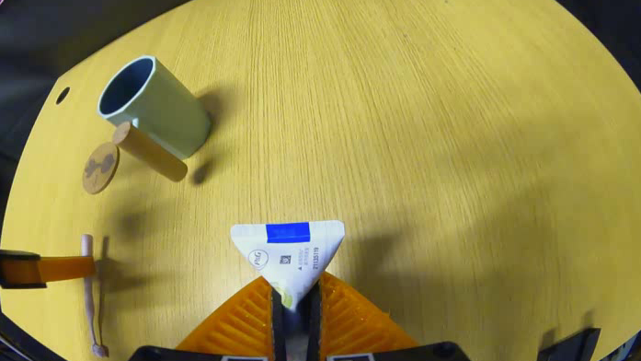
* **lens-to-toothpaste at [289, 255] distance:** 4.9in.
* **Euclidean distance the point at [184, 278] to the toothpaste at [289, 255]:** 6.8in.
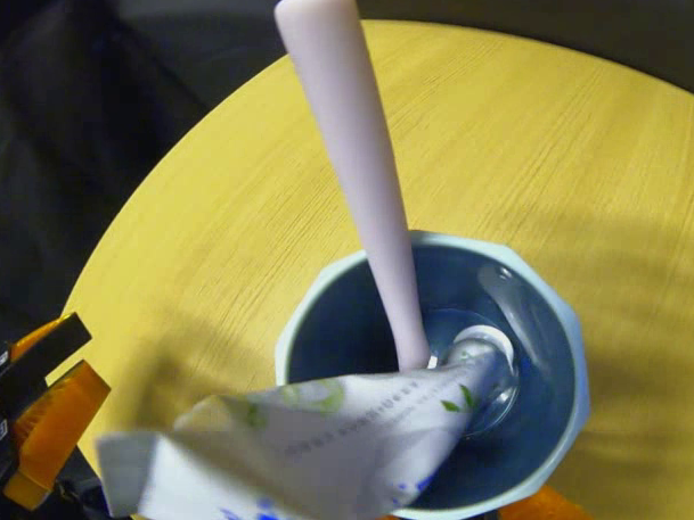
* **lens-to-point at [259, 330] distance:** 9.3in.
* **Euclidean distance the point at [259, 330] to the point at [648, 422]:** 9.6in.
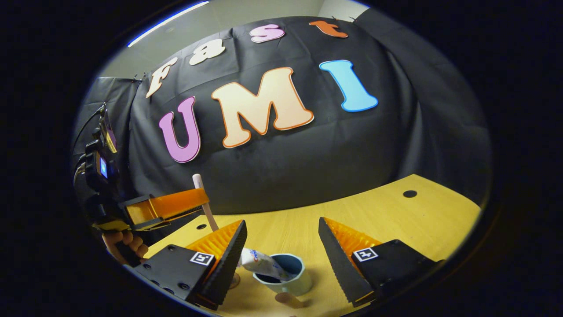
* **lens-to-yellow wooden desktop at [387, 220] distance:** 10.4in.
* **Euclidean distance the yellow wooden desktop at [387, 220] to the black cloth wall at [308, 158]:** 14.1in.
